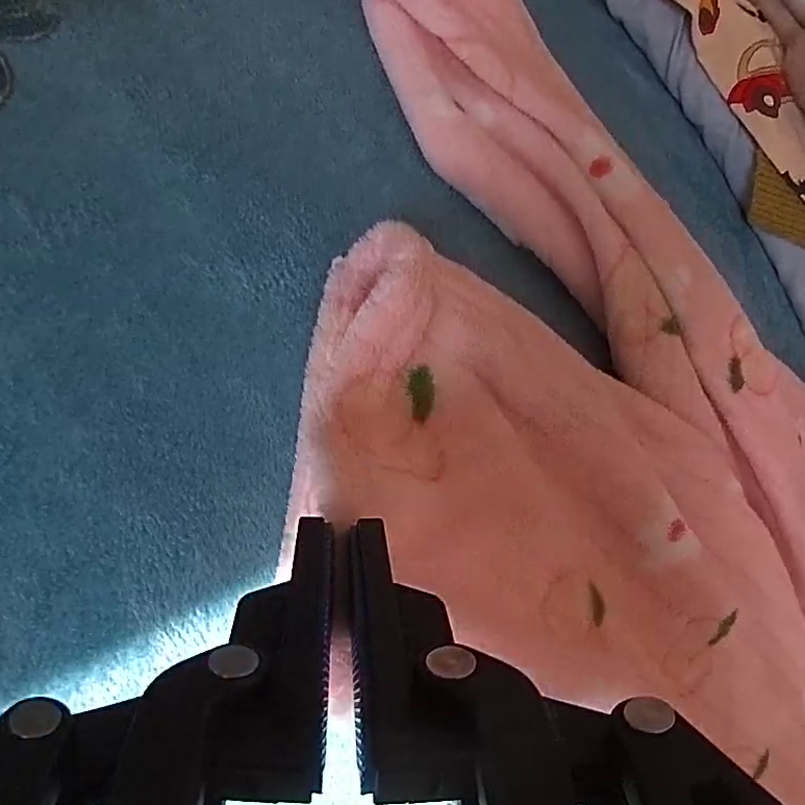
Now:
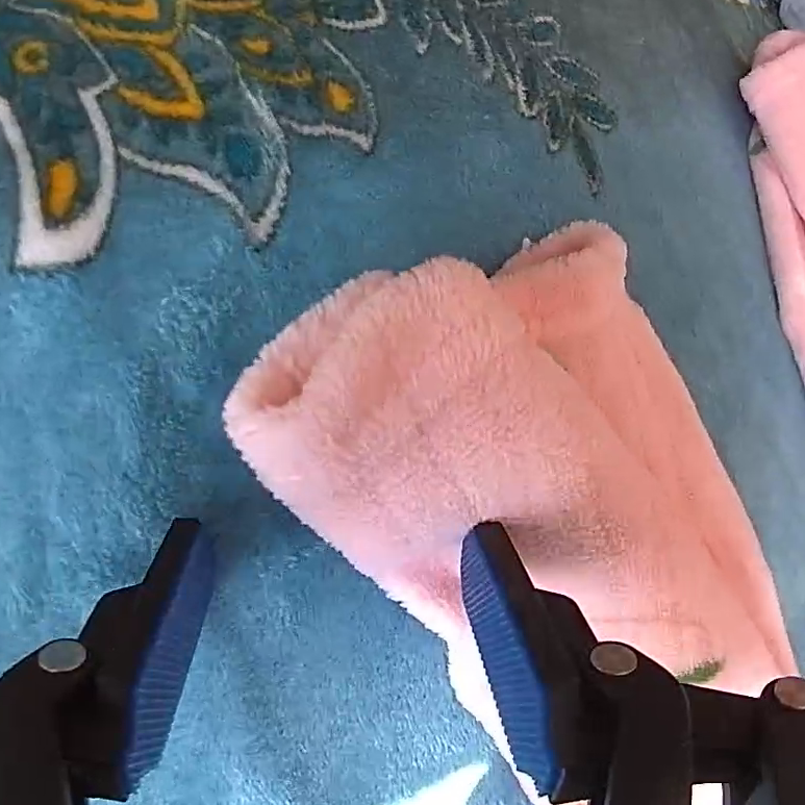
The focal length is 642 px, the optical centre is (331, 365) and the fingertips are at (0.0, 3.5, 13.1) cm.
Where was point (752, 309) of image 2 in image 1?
[360, 164]
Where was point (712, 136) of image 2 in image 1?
out of view
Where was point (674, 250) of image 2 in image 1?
[142, 130]
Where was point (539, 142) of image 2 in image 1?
out of view
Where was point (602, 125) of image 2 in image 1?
[31, 36]
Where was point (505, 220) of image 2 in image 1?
out of view
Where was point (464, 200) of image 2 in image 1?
out of view
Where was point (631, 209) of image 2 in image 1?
[60, 106]
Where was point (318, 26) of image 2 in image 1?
out of view
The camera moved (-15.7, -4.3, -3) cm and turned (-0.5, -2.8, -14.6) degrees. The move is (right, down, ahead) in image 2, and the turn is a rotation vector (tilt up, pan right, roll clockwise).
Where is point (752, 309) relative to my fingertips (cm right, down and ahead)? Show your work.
Same point in image 1: (360, 164)
Lens distortion: too large to triangulate
Depth ≈ 24.8 cm
Right of the camera ≈ 19.4 cm
Down from the camera ≈ -2.6 cm
Offset = (right, down, depth) - fingertips = (19.4, -2.6, 24.8) - (0.0, 3.5, 13.1) = (19.4, -6.1, 11.7) cm
Would closing now pinch that exact spot? no
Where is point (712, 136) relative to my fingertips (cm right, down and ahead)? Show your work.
Same point in image 1: out of view, so can't triangulate
Depth ≈ 25.7 cm
Right of the camera ≈ 18.5 cm
Down from the camera ≈ -11.1 cm
Offset = (right, down, depth) - fingertips = (18.5, -11.1, 25.7) - (0.0, 3.5, 13.1) = (18.5, -14.6, 12.6) cm
Would closing now pinch that exact spot? no
